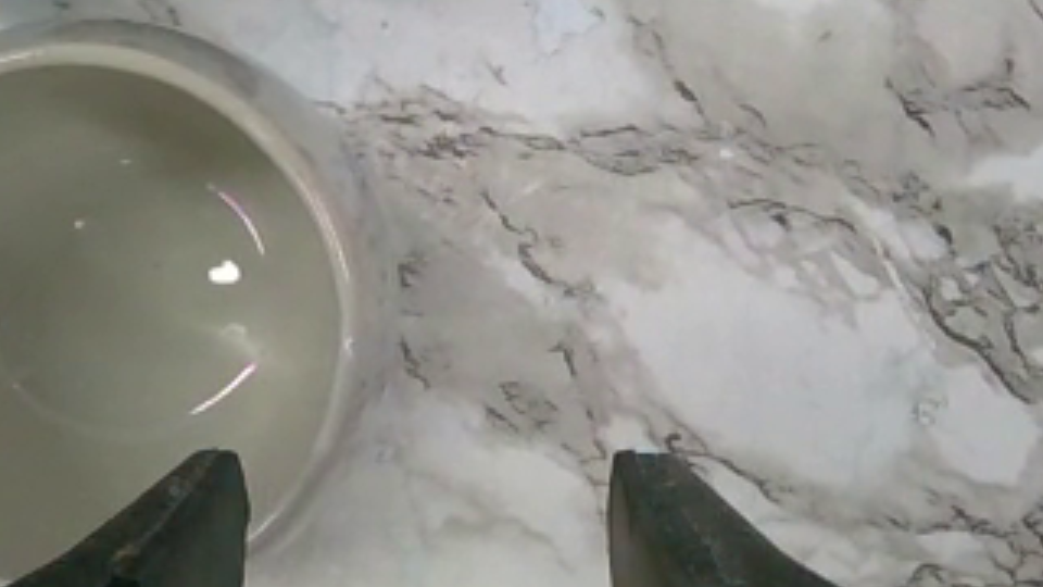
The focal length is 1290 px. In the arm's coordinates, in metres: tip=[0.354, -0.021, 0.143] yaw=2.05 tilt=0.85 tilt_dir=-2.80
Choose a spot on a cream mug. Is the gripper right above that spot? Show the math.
Cream mug: at (83, 262)
Going straight down, the gripper lands at: (347, 375)
Offset right in the image: about -0.054 m
Offset up in the image: about 0.025 m
Image right, in the arm's axes = (cos(yaw), sin(yaw)) = (cos(2.05), sin(2.05)) = (-0.461, 0.887)
Image up, in the arm's axes = (-sin(yaw), cos(yaw)) = (-0.887, -0.461)
Move = offset right * image right + offset up * image up = -0.054 * (-0.461, 0.887) + 0.025 * (-0.887, -0.461) = (0.003, -0.059) m
New position = tip + move = (0.354, -0.021) + (0.003, -0.059) = (0.357, -0.080) m
Length of the move = sqrt(0.003^2 + (-0.059)^2) = 0.059 m
Lined up (within 0.02 m)? 0.059 >= 0.02, so no
